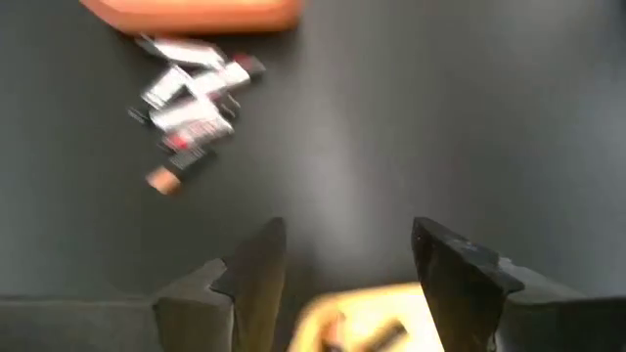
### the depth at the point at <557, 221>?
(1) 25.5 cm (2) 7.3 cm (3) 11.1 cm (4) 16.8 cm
1

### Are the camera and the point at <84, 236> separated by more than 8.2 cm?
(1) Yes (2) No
1

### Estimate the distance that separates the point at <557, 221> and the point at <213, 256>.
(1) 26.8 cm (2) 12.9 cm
1

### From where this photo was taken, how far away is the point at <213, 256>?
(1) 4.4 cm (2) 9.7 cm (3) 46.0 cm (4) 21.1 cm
4

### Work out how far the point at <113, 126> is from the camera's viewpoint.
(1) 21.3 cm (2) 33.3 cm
1

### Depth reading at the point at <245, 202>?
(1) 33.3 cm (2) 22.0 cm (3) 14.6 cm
2

